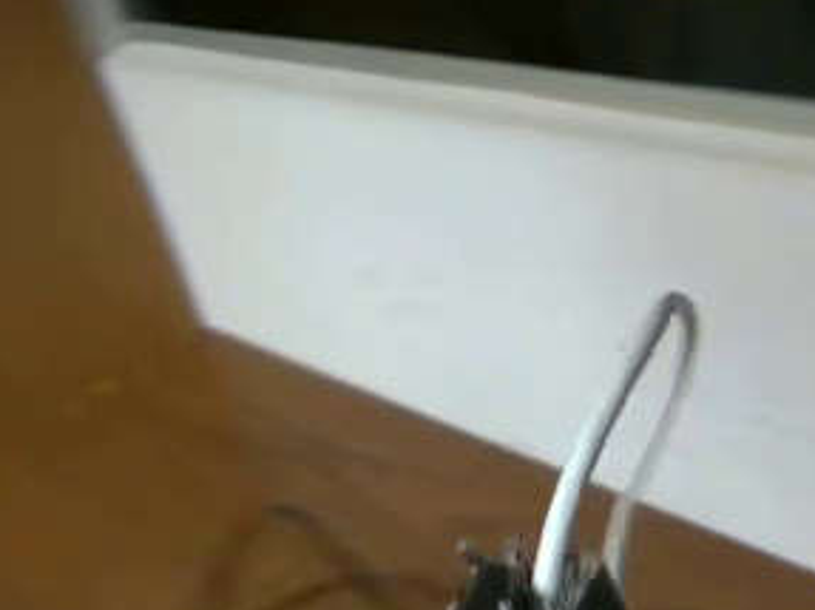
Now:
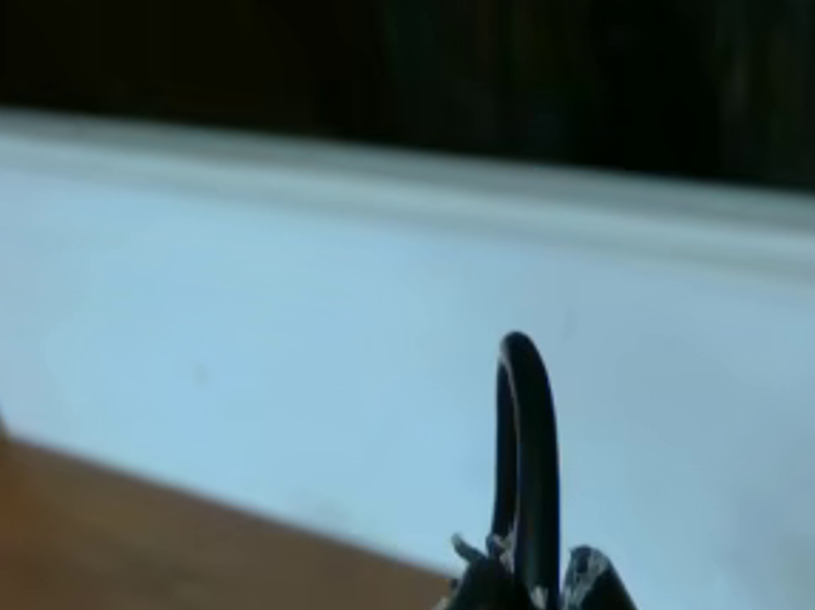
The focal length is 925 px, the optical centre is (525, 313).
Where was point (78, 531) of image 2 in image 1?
[260, 409]
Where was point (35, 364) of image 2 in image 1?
[232, 258]
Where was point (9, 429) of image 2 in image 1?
[206, 321]
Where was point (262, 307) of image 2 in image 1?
[428, 209]
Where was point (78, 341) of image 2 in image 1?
[268, 238]
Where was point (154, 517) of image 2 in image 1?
[325, 402]
